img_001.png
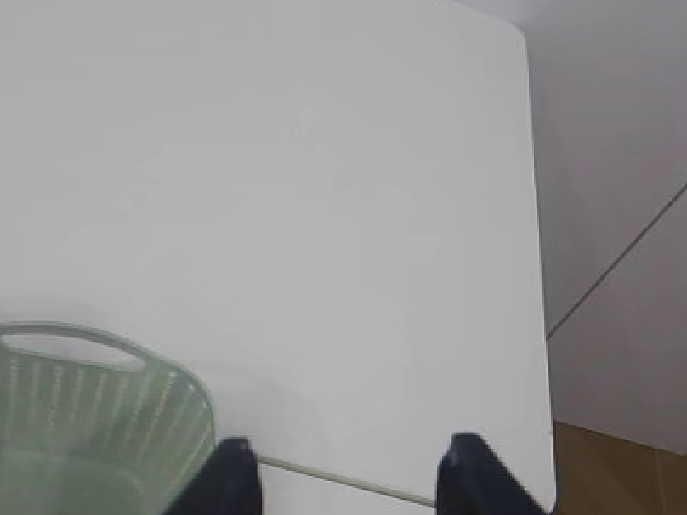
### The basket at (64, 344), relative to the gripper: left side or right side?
Left

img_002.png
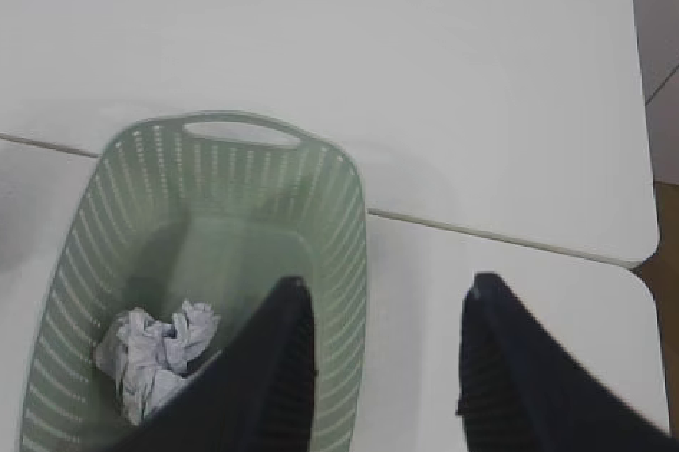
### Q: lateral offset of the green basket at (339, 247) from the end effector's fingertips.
Left 2.4 cm

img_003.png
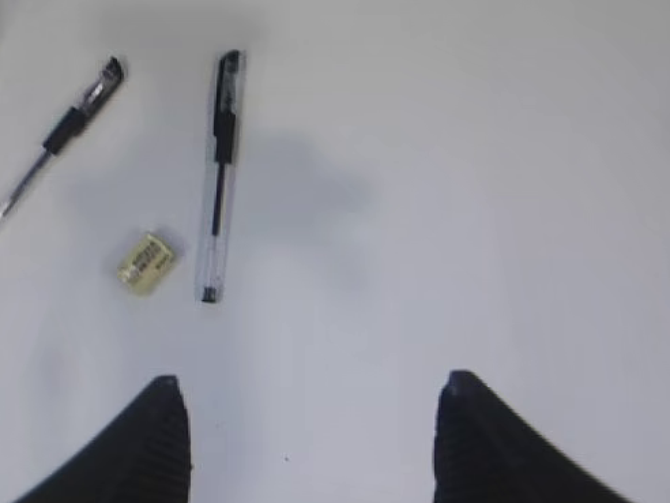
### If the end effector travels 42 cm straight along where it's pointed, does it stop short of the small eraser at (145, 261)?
No

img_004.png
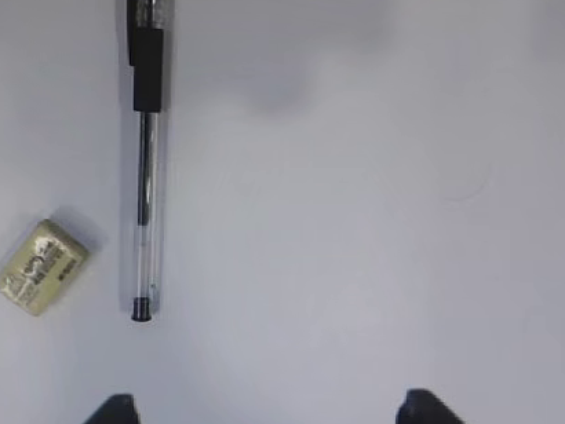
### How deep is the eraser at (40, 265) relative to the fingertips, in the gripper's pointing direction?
14.2 cm

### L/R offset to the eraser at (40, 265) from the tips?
Left 8.4 cm

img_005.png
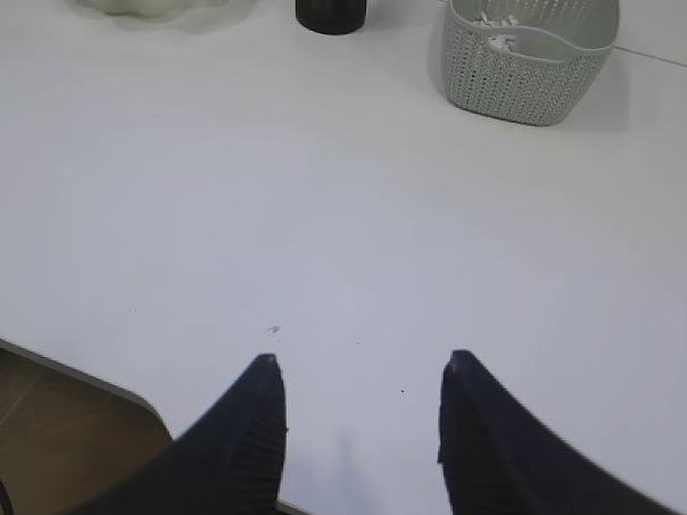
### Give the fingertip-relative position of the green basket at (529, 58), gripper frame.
Right 15.1 cm, up 2.5 cm and forward 39.9 cm

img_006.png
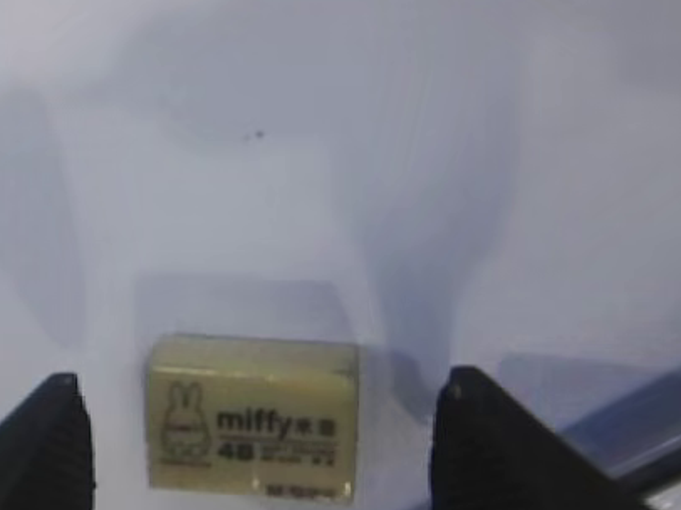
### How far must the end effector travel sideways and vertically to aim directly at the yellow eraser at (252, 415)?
Left 0.0 cm and down 0.4 cm

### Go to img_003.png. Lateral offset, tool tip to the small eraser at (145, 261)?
Left 9.0 cm

